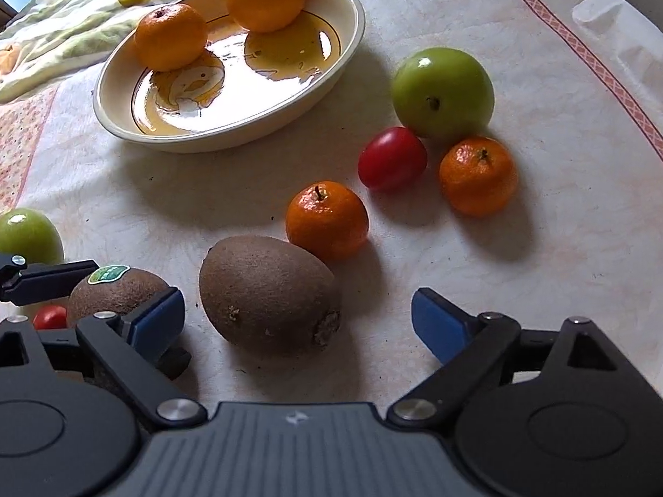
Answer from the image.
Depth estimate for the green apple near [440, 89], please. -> 0.182 meters
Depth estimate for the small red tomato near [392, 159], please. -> 0.190 meters
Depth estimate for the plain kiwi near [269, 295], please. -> 0.148 meters
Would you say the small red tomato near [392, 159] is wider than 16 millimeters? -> yes
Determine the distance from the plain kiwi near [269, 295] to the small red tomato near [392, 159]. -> 0.090 meters
